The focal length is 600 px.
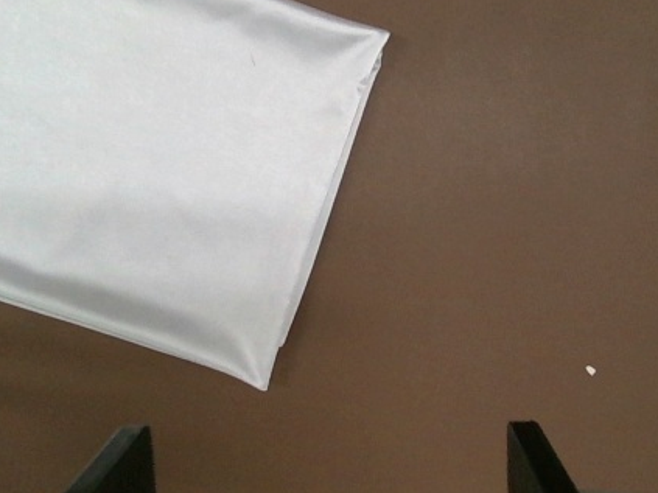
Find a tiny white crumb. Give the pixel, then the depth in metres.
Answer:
(590, 370), 0.576 metres

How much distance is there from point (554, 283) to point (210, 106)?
0.36m

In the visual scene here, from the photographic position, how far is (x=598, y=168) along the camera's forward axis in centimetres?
55.1

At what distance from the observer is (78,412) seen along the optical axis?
0.60m

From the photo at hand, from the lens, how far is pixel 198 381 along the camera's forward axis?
592mm

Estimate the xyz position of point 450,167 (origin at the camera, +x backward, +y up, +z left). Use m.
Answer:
(-0.557, 0.075, -0.114)

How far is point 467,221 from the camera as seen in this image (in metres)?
0.56

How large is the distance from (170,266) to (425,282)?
23.9 cm

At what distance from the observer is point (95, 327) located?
1.912 feet

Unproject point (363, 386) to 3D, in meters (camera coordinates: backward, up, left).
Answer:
(-0.587, -0.134, -0.034)

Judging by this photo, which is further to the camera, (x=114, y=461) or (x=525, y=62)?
(x=525, y=62)

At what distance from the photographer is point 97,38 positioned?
1.816 feet

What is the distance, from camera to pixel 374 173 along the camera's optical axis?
561mm

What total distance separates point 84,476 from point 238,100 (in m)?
0.46

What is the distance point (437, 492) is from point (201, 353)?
0.877 feet

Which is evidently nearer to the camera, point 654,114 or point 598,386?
point 654,114

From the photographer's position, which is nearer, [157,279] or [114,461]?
[114,461]

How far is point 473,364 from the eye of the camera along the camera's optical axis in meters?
0.58
